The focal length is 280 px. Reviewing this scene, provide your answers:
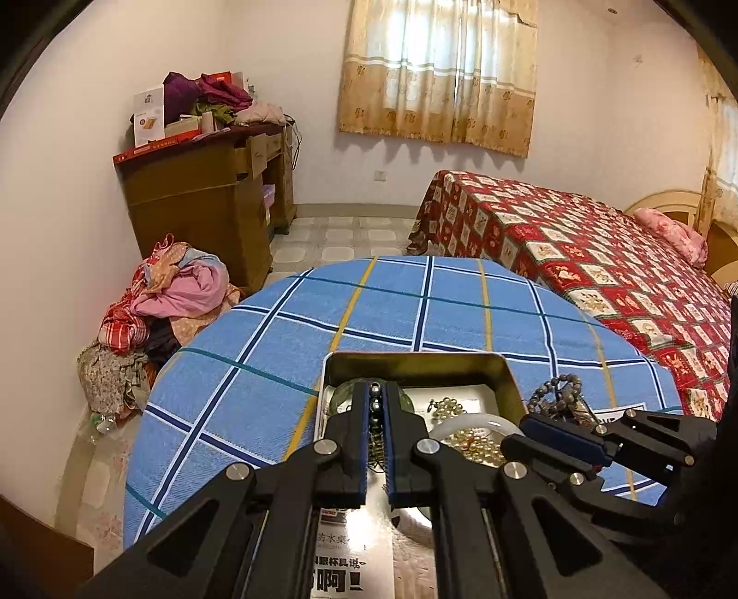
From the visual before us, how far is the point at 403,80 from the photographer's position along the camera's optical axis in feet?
4.709

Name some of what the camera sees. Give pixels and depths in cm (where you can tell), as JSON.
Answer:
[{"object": "pale jade bangle", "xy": [466, 422]}, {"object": "round table", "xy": [369, 314], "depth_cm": 31.4}, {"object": "wooden desk", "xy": [203, 203], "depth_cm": 90.3}, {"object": "open gold tin", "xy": [415, 364], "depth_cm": 22.7}, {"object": "red patterned bed", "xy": [577, 258], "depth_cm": 51.2}, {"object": "brown bead bracelet", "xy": [558, 387]}]

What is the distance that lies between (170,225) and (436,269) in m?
1.127

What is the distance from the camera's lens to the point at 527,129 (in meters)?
1.626

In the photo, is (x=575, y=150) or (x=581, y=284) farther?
(x=575, y=150)

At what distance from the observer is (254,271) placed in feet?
4.015

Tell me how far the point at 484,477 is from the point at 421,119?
2.152m

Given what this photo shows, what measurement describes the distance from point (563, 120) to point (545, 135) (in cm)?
26.7

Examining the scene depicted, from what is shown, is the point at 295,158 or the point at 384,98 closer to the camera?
the point at 384,98

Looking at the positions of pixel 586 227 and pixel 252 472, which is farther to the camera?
pixel 586 227

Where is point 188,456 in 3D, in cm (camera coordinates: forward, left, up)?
(16.5, 14.0, -10.6)

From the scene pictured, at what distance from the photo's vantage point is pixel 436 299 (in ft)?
1.115

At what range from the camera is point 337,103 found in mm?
1579

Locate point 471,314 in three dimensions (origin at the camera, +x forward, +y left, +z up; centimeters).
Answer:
(32.1, -11.7, 0.4)

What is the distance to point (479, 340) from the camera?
0.292 metres

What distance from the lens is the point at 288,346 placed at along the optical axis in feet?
0.877

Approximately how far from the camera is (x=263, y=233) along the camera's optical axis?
126.8 centimetres

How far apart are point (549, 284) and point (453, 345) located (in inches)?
14.03
